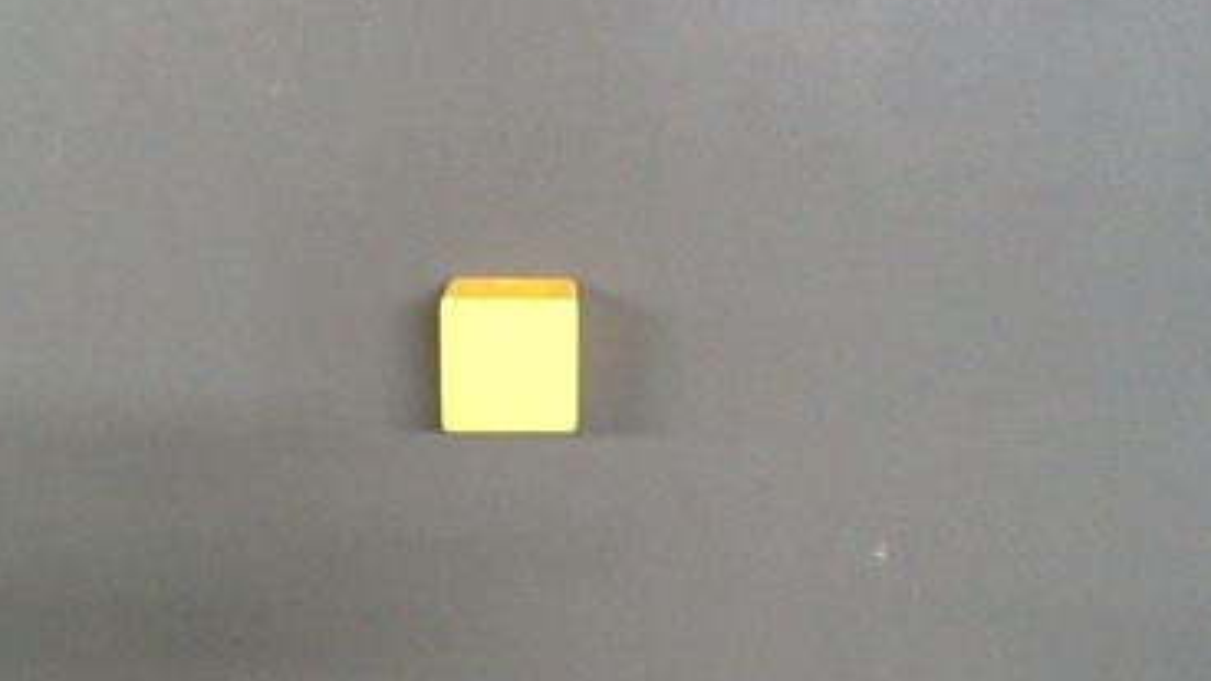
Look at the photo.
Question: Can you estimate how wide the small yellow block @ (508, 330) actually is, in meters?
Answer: 0.049

